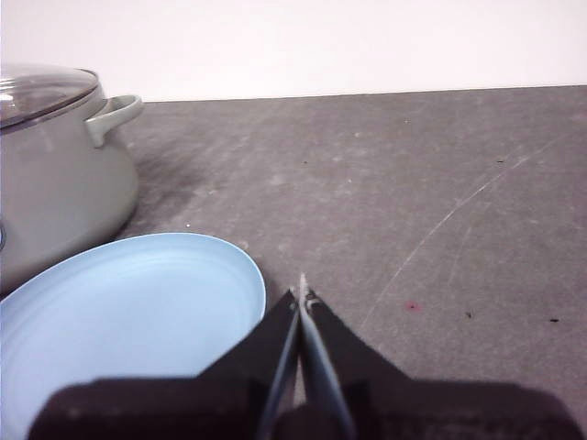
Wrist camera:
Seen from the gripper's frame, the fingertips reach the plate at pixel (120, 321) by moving 130 mm to the left, 106 mm down and 138 mm forward.
